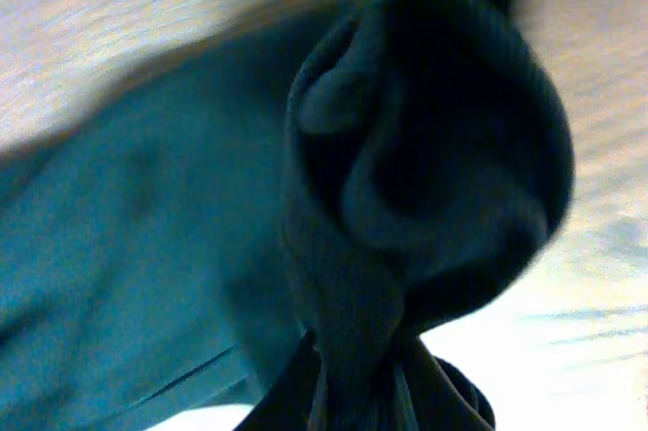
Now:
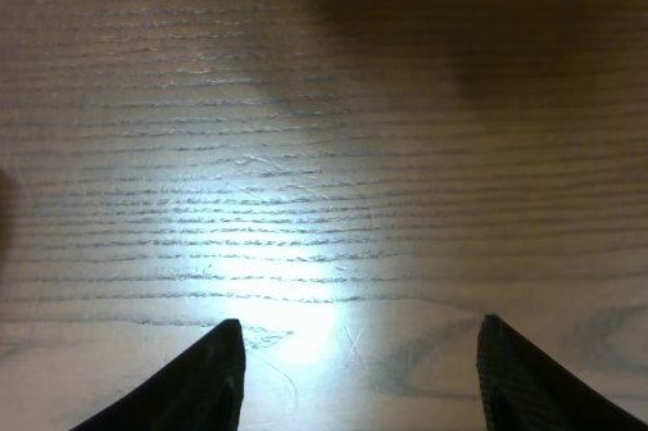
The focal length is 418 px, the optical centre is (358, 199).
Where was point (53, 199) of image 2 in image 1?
out of view
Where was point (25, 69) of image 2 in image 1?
out of view
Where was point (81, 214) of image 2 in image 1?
out of view
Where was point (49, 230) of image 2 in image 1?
out of view
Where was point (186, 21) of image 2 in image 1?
out of view
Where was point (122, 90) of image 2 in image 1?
out of view
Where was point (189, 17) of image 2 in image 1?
out of view
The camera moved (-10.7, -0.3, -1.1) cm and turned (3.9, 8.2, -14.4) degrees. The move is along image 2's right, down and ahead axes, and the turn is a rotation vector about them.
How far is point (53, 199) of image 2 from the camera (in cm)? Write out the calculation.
Match in image 1: out of view, so can't triangulate
Estimated depth ≈ 14.8 cm
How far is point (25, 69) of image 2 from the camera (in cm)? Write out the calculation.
Match in image 1: out of view, so can't triangulate
Estimated depth ≈ 13.2 cm
